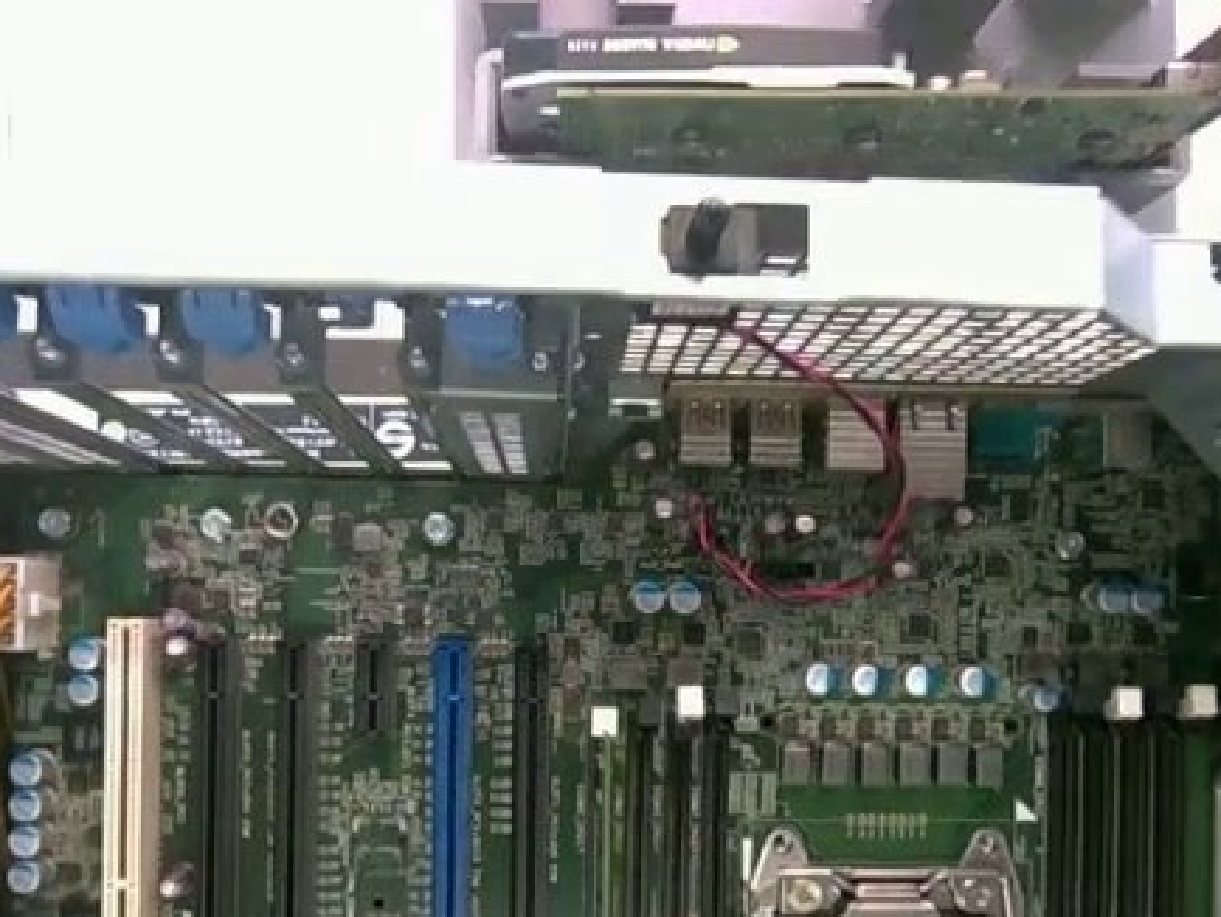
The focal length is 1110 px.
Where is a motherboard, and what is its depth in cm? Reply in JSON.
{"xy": [406, 772], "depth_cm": 29.8}
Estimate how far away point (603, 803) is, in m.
0.299
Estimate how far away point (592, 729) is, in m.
0.297
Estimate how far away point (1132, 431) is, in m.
0.283
